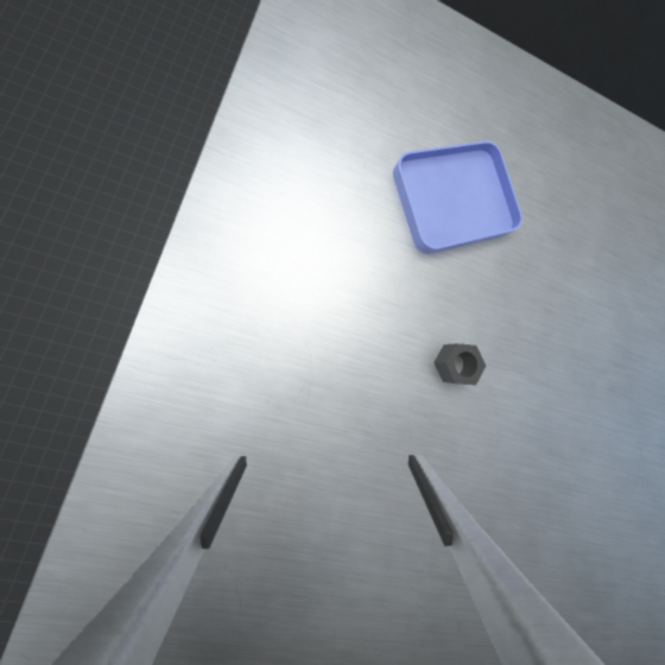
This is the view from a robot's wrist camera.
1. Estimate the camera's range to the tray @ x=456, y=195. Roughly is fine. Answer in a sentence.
The photo places the tray @ x=456, y=195 at a depth of 29 cm.
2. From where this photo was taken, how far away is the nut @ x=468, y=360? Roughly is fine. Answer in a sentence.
The photo places the nut @ x=468, y=360 at a depth of 27 cm.
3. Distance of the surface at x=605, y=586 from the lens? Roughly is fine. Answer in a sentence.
In this image, the depth of the surface at x=605, y=586 is roughly 29 cm.
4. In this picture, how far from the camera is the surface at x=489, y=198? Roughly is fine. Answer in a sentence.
Relative to the camera, the surface at x=489, y=198 sits at a depth of 30 cm.
